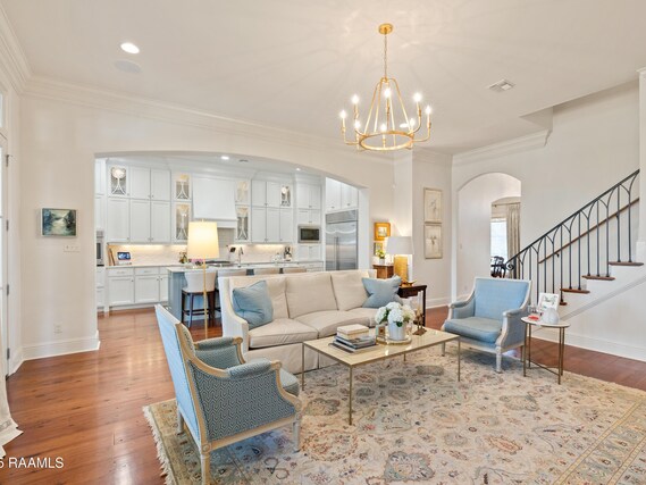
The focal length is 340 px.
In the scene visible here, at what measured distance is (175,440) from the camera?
2.34 metres

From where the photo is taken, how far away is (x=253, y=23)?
2.90 metres

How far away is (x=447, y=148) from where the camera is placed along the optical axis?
260 inches

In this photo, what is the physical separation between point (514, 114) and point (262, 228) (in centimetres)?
597

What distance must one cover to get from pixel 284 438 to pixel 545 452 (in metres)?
1.69

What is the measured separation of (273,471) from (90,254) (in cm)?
358

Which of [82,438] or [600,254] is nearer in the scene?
[82,438]

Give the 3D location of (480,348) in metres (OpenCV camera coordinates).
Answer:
(1.70, 1.14, 3.69)

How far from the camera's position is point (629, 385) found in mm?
3200

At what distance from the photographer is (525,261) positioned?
19.7ft

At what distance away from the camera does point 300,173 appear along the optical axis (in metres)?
8.99

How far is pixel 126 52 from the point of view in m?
3.36

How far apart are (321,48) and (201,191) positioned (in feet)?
17.9

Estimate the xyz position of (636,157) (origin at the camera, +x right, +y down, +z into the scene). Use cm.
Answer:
(421, -114, 459)

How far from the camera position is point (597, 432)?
241 cm

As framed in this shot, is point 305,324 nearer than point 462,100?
Yes

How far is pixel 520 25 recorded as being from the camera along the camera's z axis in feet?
9.55

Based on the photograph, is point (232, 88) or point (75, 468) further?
point (232, 88)

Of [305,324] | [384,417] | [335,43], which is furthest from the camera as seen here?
[305,324]

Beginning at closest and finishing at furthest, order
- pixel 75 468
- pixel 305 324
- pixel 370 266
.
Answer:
pixel 75 468 < pixel 305 324 < pixel 370 266

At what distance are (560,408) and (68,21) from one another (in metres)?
5.14

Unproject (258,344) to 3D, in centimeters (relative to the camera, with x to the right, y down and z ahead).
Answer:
(-62, 98, 330)

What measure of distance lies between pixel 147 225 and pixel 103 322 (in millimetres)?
2265
